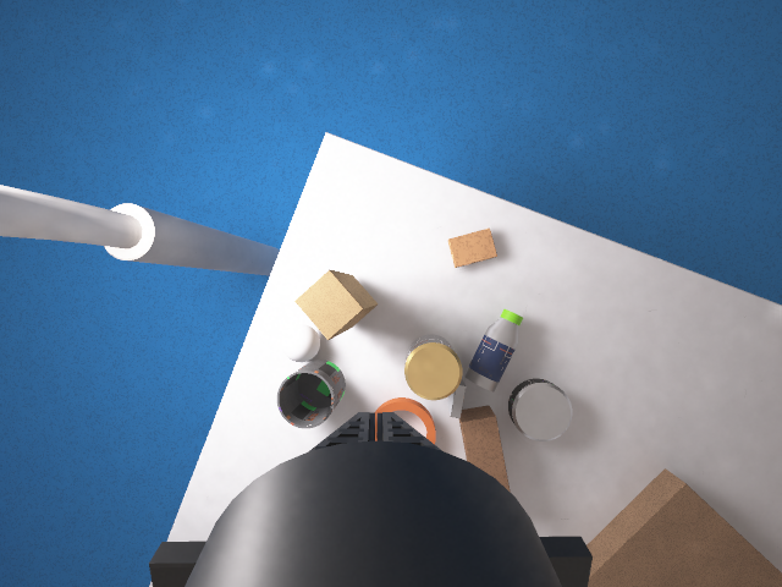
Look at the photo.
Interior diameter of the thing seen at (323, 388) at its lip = 7.2 cm
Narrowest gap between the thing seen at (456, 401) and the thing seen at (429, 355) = 0.6 cm
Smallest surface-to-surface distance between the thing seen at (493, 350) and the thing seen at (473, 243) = 7.7 cm
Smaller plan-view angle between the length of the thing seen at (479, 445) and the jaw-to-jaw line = 79 degrees
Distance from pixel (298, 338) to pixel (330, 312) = 14.0 cm
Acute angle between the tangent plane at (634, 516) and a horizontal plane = 90 degrees
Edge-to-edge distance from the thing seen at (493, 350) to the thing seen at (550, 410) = 3.0 cm
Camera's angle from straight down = 4 degrees
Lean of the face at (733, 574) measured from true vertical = 90 degrees
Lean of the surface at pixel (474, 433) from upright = 90 degrees
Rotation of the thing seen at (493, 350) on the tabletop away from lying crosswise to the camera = 64 degrees
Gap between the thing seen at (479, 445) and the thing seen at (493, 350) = 2.8 cm
